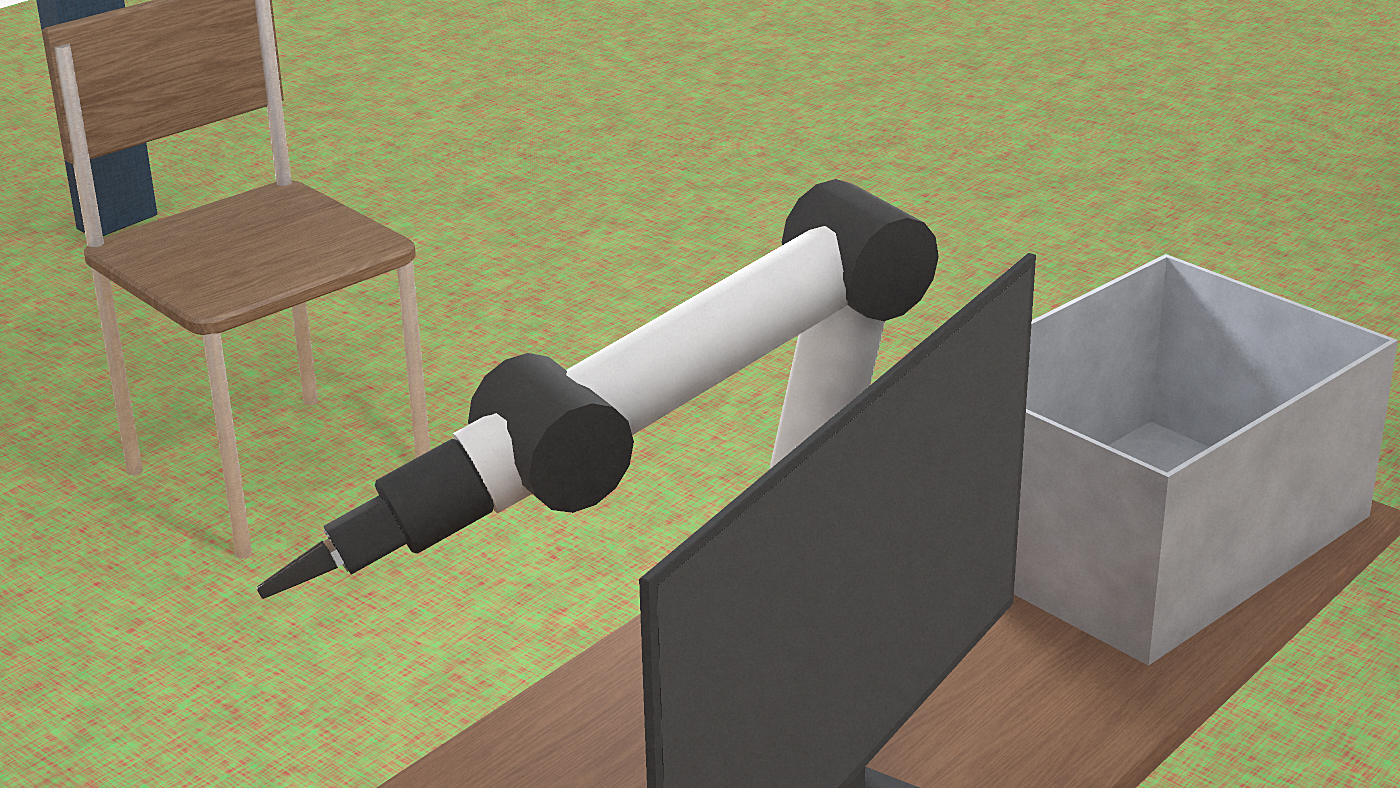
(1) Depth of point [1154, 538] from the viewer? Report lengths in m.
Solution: 2.04 meters.
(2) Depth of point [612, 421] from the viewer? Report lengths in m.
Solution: 1.69 meters.
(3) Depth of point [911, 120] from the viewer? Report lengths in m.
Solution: 5.31 meters.
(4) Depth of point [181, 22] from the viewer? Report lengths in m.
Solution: 3.61 meters.
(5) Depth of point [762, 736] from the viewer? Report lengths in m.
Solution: 1.63 meters.
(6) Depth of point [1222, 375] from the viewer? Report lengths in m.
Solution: 2.42 meters.
